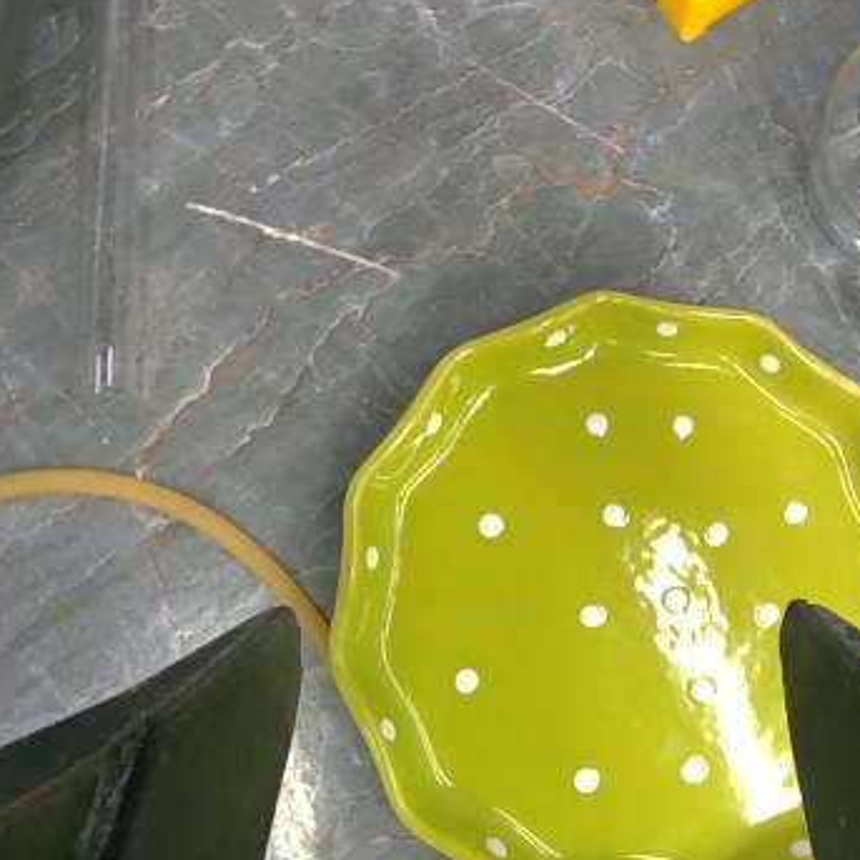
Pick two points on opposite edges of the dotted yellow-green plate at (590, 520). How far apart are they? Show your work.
True span ≈ 18.9 cm
Opposite edges: (457, 858), (801, 349)
Span in pixels = √((801 − 457)² + (858 − 349)²) = 614 px
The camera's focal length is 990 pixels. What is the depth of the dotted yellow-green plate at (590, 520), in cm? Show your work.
Depth = focal length × true span / span in pixels = 990 × 18.9 / 614 = 30.5 cm
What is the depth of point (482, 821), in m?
0.298
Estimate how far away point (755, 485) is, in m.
0.325
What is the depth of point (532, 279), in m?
0.327
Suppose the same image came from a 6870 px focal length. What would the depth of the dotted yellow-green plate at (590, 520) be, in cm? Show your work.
Depth = focal length × true span / span in pixels = 6870 × 18.9 / 614 = 211.5 cm
